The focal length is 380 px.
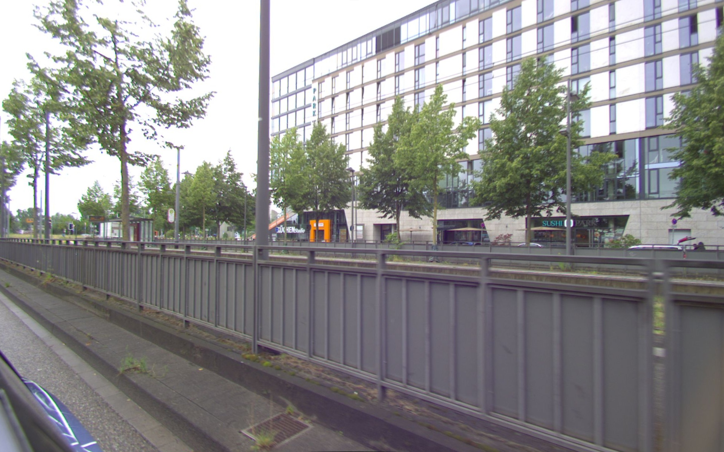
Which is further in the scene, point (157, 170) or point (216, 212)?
point (216, 212)

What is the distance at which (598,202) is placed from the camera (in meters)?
32.9

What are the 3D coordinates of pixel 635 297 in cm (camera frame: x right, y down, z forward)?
(624, 158, 842)

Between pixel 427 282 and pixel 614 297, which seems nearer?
pixel 614 297

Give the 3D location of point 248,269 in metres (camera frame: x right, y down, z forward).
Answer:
(-4.37, 1.79, 15.30)

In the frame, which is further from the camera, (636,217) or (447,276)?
(636,217)

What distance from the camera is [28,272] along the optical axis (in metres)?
10.7

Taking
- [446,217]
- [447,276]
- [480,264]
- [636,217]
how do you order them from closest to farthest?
[447,276]
[480,264]
[636,217]
[446,217]

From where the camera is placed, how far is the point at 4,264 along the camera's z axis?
45.0ft

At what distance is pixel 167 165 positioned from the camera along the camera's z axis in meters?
31.9

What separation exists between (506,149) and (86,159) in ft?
72.9

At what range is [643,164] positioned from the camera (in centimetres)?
3116

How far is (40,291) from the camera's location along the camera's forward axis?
28.5ft

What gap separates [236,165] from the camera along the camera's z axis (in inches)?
2057

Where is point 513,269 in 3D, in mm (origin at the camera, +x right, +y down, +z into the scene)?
(5528, 1512, 13211)

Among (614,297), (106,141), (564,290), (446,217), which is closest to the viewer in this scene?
(106,141)

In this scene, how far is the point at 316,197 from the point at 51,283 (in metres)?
27.4

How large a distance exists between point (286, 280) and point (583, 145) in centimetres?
1947

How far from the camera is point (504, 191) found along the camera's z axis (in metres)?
22.1

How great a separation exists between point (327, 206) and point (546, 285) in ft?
88.2

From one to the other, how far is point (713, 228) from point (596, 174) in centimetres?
1506

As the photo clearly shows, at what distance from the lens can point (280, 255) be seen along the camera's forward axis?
21.5 m

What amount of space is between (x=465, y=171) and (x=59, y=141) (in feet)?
54.4
